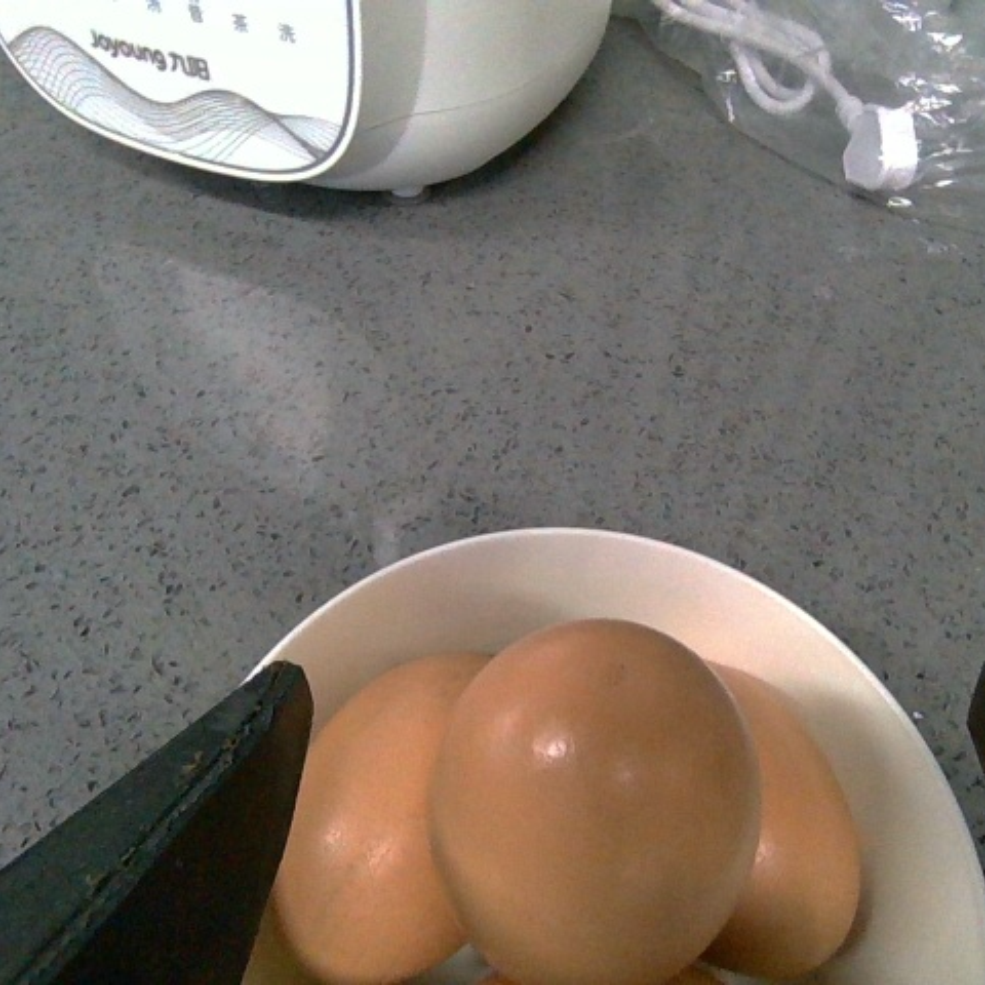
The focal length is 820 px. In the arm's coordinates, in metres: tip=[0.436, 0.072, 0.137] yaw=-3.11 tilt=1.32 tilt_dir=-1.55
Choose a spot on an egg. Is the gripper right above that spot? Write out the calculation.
Egg: pixel (598, 801)
Where the gripper would land: (621, 685)
Gap right in the image ≈ -0.004 m
Gap up in the image ≈ -0.016 m
Image right, in the arm's axes = (cos(yaw), sin(yaw)) = (cos(-3.11), sin(-3.11)) = (-1.000, -0.032)
Image up, in the arm's axes = (-sin(yaw), cos(yaw)) = (0.032, -1.000)
Move = gap right × image right + gap up × image up = -0.004 × (-1.000, -0.032) + (-0.016) × (0.032, -1.000) = (0.003, 0.016) m
Target = tip + move = (0.436, 0.072) + (0.003, 0.016) = (0.439, 0.088) m
Distance to move = √(0.003² + 0.016²) = 0.016 m
Lined up (within 0.02 m)? 0.016 < 0.02, so yes
